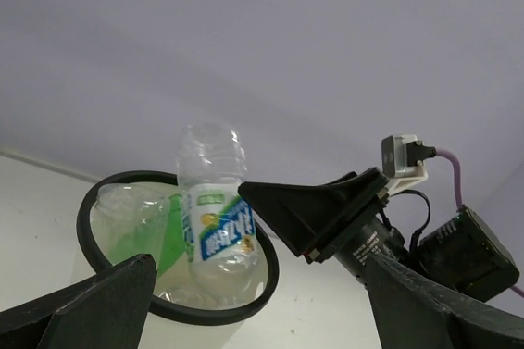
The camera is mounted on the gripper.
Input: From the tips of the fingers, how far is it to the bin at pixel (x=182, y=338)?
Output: around 8 in
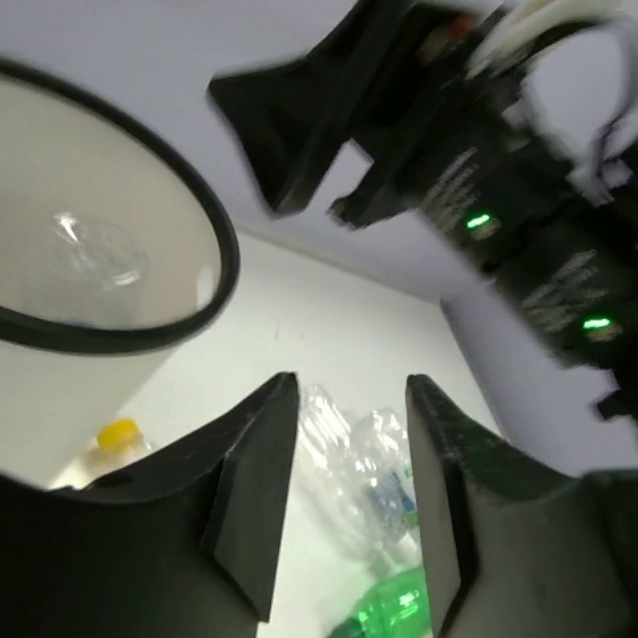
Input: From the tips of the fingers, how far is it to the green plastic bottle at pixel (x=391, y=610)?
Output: around 17 in
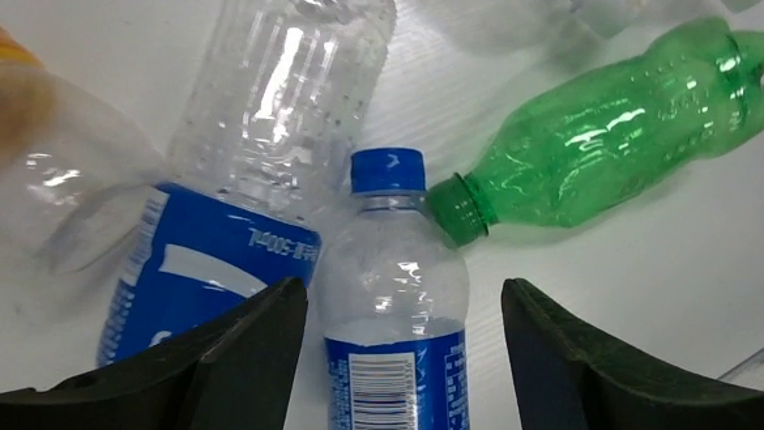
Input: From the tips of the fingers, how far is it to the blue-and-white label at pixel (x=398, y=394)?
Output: around 2 in
